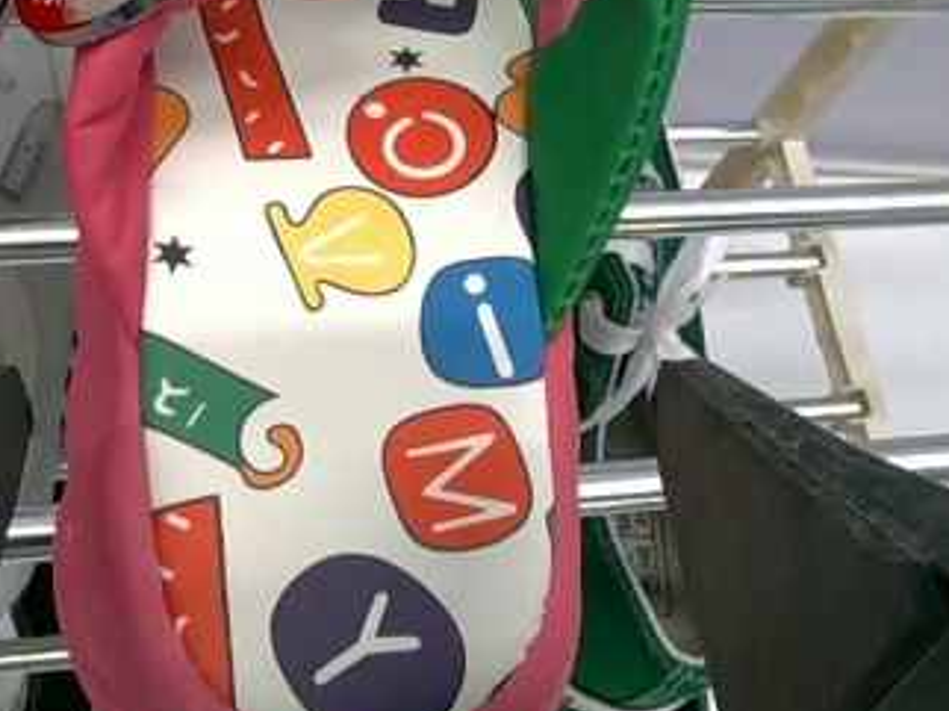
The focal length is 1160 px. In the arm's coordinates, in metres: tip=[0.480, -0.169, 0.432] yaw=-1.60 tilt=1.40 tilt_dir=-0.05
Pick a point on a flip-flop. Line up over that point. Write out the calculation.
Flip-flop: at (337, 264)
Spot straight below the gripper: (319, 440)
Error right in the picture ~ 0.002 m
Error up in the picture ~ 0.029 m
Picture right, in the arm's axes = (cos(yaw), sin(yaw)) = (cos(-1.60), sin(-1.60)) = (-0.029, -1.000)
Picture up, in the arm's axes = (-sin(yaw), cos(yaw)) = (1.000, -0.029)
Move = error right * picture right + error up * picture up = 0.002 * (-0.029, -1.000) + 0.029 * (1.000, -0.029) = (0.029, -0.003) m
Goal = tip + move = (0.480, -0.169) + (0.029, -0.003) = (0.509, -0.172) m
Length of the move = sqrt(0.029**2 + (-0.003)**2) = 0.029 m
Lined up before the move (within 0.02 m)? 0.029 >= 0.02, so no
